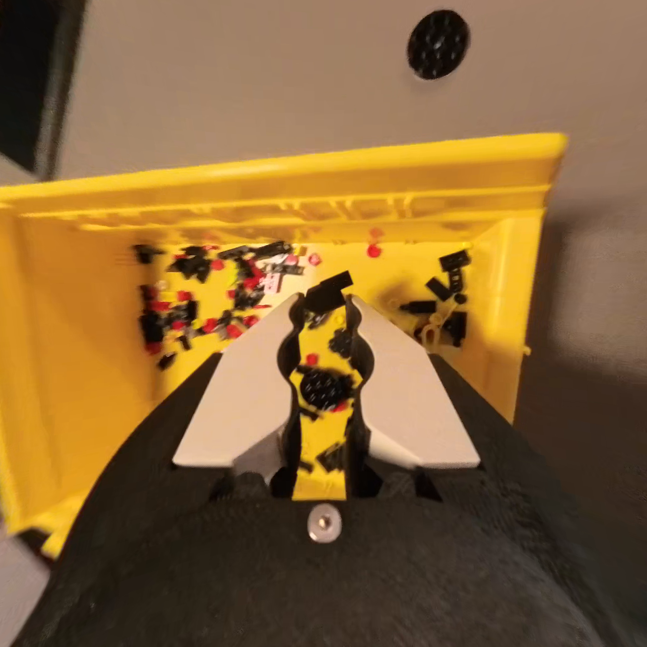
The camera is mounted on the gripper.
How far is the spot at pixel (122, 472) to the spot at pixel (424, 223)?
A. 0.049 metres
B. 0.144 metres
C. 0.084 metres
B
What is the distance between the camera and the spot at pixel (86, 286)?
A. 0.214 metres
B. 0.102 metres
A
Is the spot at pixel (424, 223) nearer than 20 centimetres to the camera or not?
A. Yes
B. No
A
